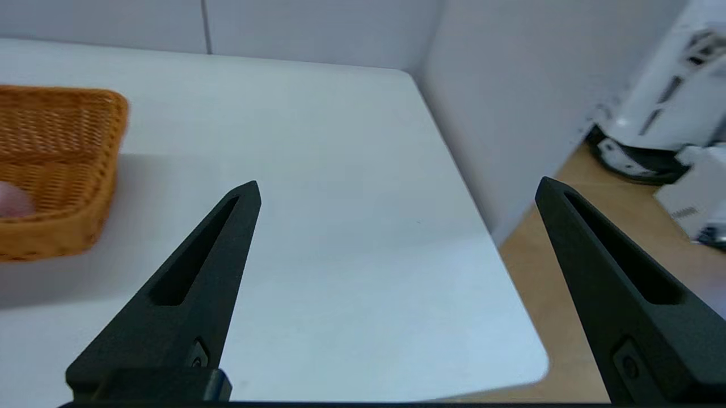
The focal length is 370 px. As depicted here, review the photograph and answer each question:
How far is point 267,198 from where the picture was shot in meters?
0.469

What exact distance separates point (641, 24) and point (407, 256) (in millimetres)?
327

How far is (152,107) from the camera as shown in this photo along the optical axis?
21.34 inches

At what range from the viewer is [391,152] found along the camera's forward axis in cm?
58.4

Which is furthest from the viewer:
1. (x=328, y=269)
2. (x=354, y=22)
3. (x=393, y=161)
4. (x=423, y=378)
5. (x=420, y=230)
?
(x=354, y=22)

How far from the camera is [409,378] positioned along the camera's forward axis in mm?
352

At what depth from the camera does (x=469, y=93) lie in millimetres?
599

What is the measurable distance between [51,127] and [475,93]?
1.966ft

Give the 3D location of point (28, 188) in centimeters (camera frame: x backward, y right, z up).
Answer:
(-40.3, -35.1, 3.2)

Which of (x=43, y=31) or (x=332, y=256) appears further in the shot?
(x=43, y=31)

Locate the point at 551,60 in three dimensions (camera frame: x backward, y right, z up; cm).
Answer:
(-42.4, 26.8, 19.0)

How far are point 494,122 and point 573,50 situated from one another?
0.153 metres

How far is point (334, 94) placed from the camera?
0.664m

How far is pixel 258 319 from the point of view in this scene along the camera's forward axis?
1.183 feet

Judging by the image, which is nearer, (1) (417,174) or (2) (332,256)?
(2) (332,256)

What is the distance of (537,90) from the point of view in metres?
0.446

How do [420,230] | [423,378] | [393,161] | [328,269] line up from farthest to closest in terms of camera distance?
[393,161] → [420,230] → [328,269] → [423,378]

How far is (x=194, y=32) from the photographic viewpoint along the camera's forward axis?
62.4 centimetres

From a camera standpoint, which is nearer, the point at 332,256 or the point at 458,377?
the point at 458,377

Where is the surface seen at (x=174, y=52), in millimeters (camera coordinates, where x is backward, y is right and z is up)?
(-651, -285, 301)

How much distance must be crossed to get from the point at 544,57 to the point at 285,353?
459 mm

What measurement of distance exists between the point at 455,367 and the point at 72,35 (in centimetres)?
77.9

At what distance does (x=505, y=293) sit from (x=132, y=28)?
0.717m
